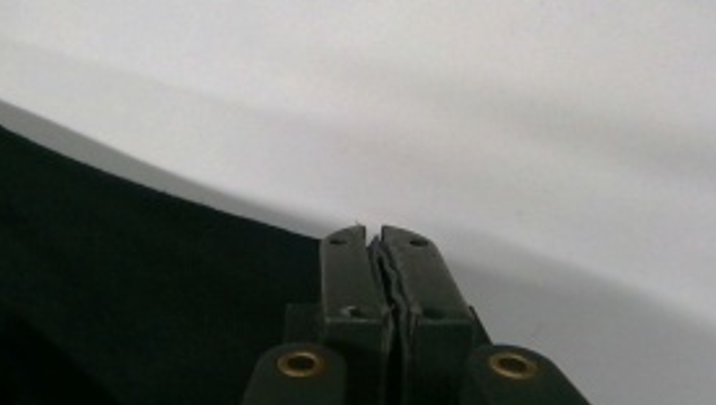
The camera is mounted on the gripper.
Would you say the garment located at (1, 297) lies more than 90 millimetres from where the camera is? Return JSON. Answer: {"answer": true}
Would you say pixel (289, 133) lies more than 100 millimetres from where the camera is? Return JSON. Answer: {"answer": true}
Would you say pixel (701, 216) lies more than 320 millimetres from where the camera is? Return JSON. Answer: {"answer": false}
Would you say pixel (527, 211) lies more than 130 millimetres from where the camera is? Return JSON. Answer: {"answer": true}
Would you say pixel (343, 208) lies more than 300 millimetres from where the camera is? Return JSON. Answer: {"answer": false}
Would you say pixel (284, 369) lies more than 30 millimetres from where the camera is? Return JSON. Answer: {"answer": true}
